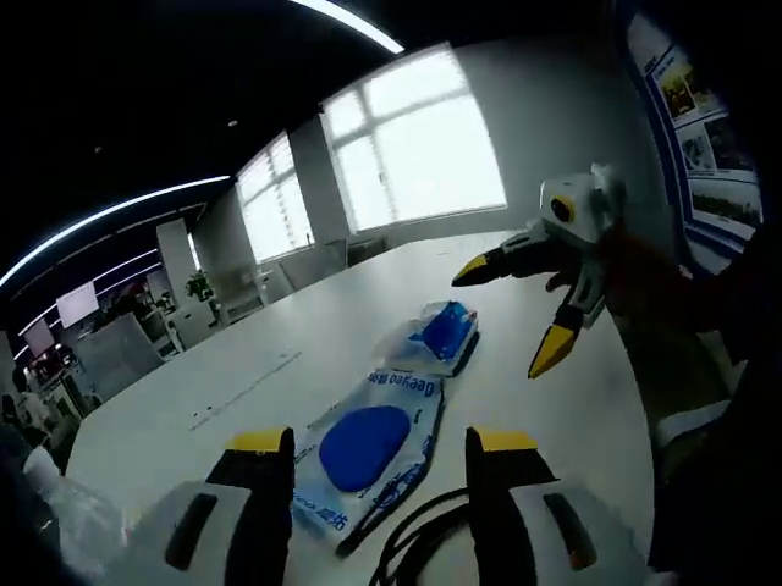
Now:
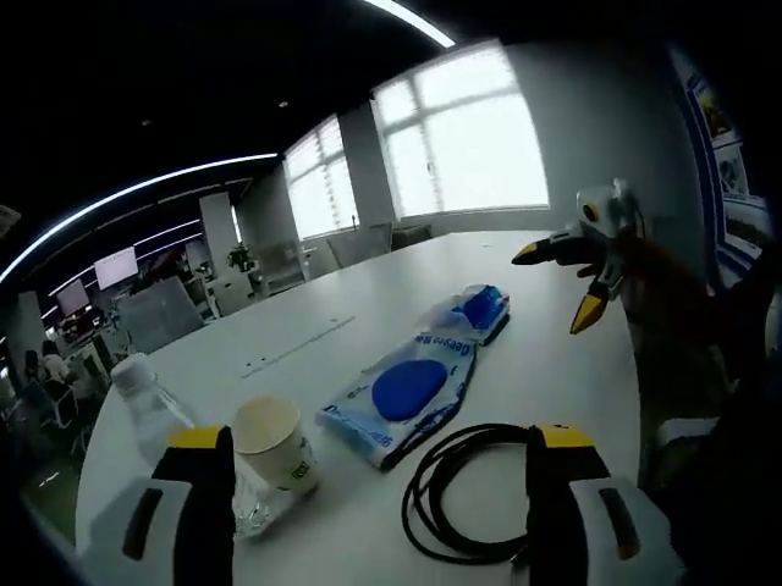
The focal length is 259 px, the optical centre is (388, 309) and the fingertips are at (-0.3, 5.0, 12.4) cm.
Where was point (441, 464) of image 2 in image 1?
[410, 550]
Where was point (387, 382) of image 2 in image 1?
[338, 440]
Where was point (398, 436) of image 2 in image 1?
[355, 514]
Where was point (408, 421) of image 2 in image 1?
[366, 492]
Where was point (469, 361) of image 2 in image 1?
[436, 403]
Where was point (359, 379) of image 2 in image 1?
[305, 436]
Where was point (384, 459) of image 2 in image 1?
[339, 546]
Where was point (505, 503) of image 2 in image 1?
out of view
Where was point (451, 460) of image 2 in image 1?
[422, 543]
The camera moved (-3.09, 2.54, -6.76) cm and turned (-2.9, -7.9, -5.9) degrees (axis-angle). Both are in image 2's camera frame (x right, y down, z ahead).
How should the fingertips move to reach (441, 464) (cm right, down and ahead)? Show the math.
Match in image 1: (410, 550)
Lens distortion: too large to triangulate
Depth ≈ 19.4 cm
Right of the camera ≈ 4.7 cm
Down from the camera ≈ 13.6 cm
Offset = (right, down, depth) − fingertips = (4.7, 13.6, 19.4) − (-0.3, 5.0, 12.4) = (5.0, 8.6, 7.0) cm
Is that point where the fingertips would close? no
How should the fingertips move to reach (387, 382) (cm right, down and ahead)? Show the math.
Match in image 1: (338, 440)
Lens distortion: too large to triangulate
Depth ≈ 31.7 cm
Right of the camera ≈ 0.0 cm
Down from the camera ≈ 9.3 cm
Offset = (right, down, depth) − fingertips = (0.0, 9.3, 31.7) − (-0.3, 5.0, 12.4) = (0.3, 4.3, 19.3) cm
Is that point where the fingertips would close? no
